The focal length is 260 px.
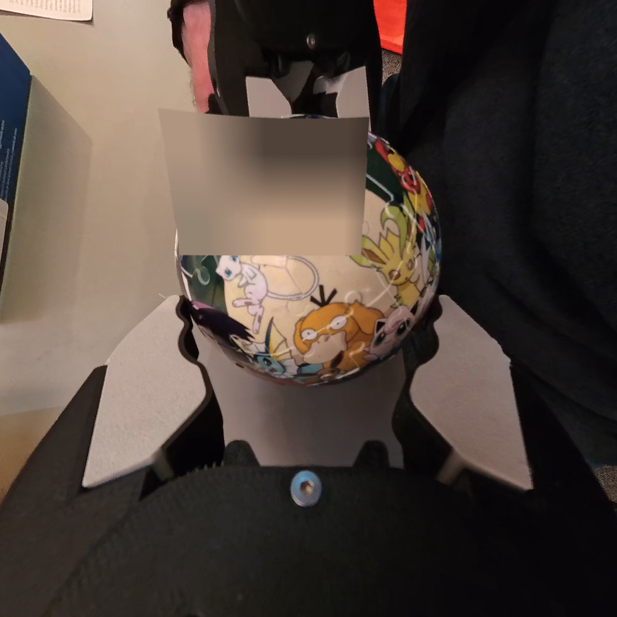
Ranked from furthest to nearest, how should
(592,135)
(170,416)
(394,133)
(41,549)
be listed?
1. (394,133)
2. (592,135)
3. (170,416)
4. (41,549)

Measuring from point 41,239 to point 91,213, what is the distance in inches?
1.43

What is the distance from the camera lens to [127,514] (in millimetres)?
46

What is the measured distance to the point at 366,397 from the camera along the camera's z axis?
20.7 centimetres

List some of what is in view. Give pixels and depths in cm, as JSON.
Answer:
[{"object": "blue box", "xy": [13, 133], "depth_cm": 18.0}, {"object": "beige table", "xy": [100, 83], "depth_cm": 20.5}, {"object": "puzzle ball", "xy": [334, 320], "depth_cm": 8.6}]

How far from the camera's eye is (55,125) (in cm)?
19.3

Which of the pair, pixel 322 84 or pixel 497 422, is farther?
pixel 322 84

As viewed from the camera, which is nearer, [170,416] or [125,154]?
[170,416]

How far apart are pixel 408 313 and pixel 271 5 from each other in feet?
0.49

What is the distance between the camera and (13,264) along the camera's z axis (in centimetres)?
17.5

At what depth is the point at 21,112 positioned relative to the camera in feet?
0.61

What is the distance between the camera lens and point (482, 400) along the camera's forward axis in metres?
0.07

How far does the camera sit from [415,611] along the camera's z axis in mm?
36

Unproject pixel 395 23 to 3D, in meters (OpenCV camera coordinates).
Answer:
(0.375, -1.223, 1.113)

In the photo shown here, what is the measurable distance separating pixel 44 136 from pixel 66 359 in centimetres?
16.5

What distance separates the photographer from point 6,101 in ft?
0.57

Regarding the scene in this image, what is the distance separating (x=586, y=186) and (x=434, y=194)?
0.10m

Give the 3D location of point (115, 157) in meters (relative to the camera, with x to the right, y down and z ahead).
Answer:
(-0.148, -0.116, 0.199)
